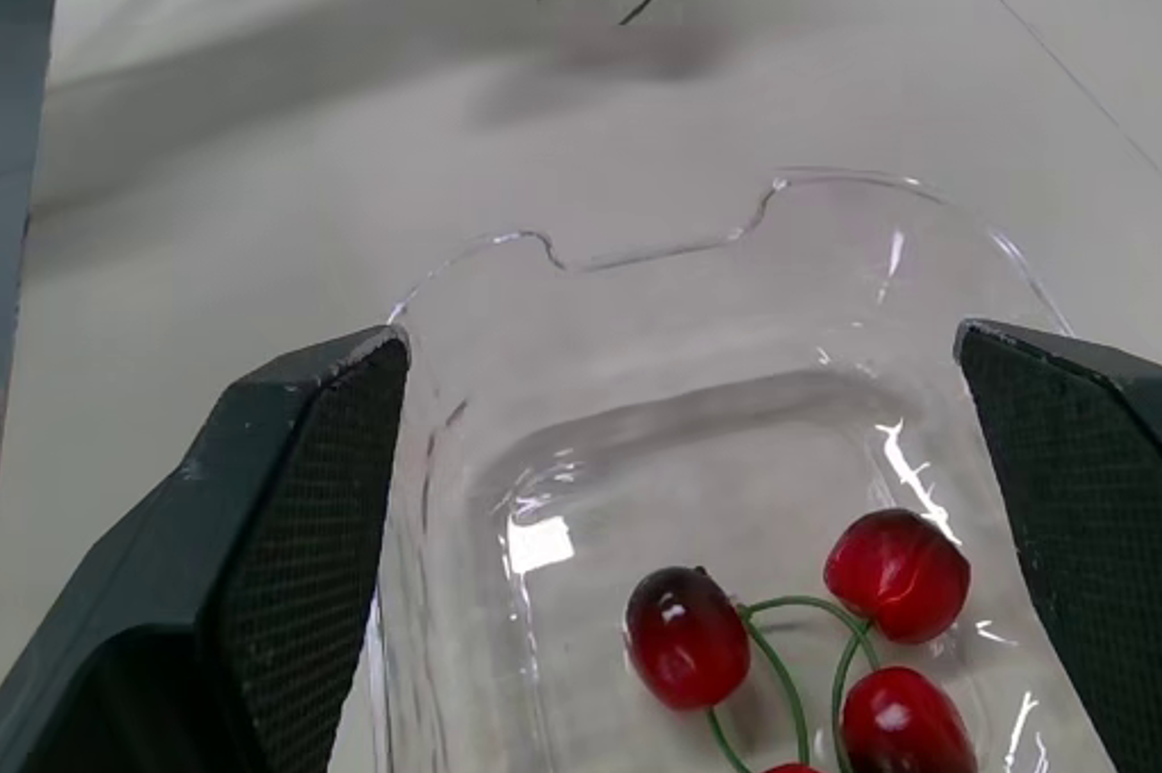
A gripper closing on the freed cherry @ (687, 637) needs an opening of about 2.7 cm.
